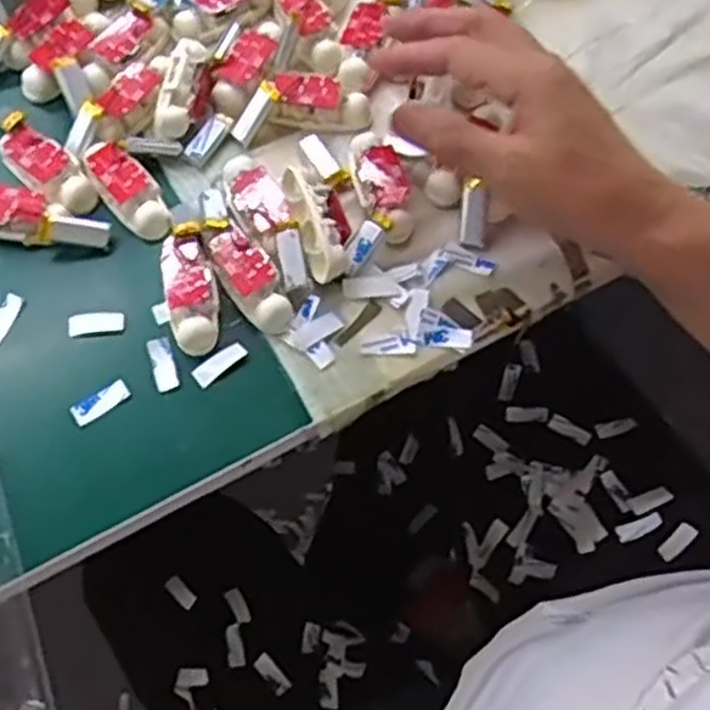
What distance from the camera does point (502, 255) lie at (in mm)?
438

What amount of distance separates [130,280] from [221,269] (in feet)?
0.17

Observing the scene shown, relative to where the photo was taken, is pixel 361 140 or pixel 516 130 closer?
pixel 516 130

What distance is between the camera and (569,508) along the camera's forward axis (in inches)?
21.51

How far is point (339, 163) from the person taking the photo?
1.487 feet

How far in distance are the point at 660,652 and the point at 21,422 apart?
318mm

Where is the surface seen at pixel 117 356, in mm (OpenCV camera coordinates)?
(-116, 1, 411)

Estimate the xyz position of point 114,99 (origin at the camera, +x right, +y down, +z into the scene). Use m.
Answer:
(-0.129, -0.137, 0.444)

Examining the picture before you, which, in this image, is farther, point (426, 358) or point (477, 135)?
point (426, 358)

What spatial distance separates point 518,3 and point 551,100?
158 millimetres

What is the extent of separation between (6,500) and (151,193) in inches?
6.56

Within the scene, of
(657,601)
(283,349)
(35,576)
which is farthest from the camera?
(657,601)

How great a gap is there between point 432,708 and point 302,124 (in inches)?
13.40

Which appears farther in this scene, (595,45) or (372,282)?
(595,45)

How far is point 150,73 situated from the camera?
0.46m

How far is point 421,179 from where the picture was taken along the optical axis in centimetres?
46.0

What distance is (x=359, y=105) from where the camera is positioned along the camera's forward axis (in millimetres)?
457

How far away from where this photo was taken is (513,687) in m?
0.44

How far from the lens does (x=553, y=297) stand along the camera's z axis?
0.43m

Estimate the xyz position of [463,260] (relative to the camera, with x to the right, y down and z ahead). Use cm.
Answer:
(5.5, -4.9, 43.7)

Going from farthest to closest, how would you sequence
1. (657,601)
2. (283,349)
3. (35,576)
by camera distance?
(657,601)
(283,349)
(35,576)

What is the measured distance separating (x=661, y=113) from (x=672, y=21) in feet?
0.22

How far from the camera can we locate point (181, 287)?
0.41 m
